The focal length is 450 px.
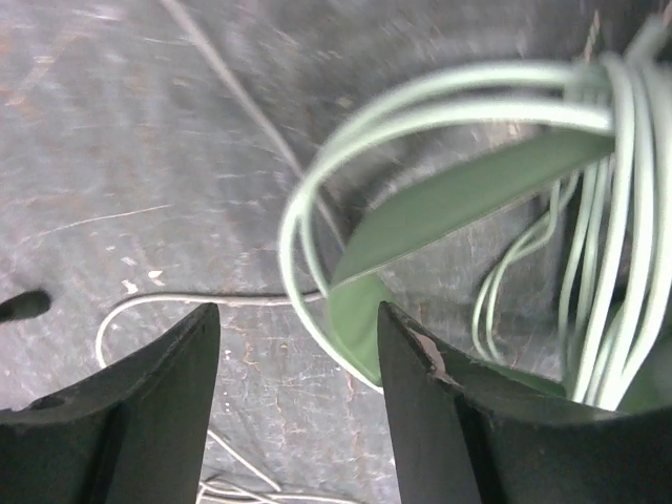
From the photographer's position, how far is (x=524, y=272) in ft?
0.74

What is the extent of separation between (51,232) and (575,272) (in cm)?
29.1

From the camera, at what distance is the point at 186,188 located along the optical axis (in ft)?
0.76

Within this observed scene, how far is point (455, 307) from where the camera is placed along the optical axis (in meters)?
0.24

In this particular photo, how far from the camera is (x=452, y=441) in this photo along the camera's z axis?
75mm

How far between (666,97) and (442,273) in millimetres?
127

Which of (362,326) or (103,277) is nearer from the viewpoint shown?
(362,326)

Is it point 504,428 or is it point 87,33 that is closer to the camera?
point 504,428

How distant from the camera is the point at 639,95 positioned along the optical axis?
12.4 centimetres

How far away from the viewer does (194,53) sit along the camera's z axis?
18.9cm

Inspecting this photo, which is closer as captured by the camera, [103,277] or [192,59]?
[192,59]

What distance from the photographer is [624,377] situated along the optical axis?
0.15 m

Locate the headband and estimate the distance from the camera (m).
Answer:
[460, 194], 0.157 m

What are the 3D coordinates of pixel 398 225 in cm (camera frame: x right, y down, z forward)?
(2.3, -1.0, 17.2)

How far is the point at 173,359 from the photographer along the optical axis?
0.312 feet

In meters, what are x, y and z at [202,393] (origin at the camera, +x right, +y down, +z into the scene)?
(-0.036, 0.038, 0.119)

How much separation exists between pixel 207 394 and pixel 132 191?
0.15 meters

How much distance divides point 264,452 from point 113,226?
0.22m
